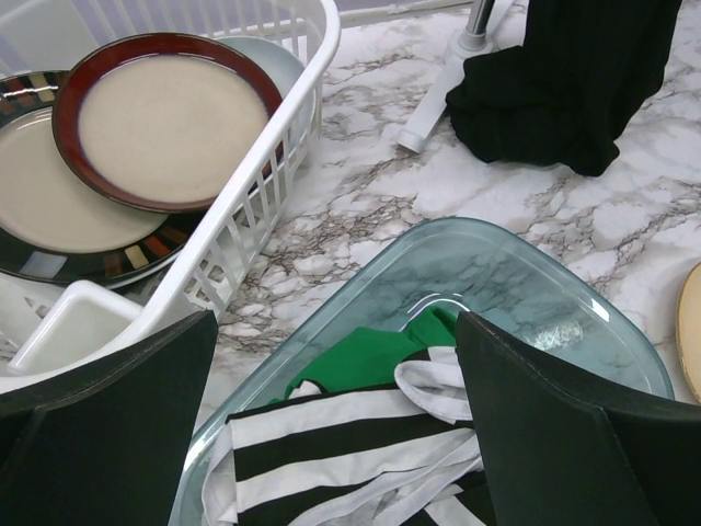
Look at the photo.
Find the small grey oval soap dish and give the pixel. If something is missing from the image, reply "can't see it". can't see it
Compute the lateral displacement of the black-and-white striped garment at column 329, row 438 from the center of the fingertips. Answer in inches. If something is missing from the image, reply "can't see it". 0.4 inches to the left
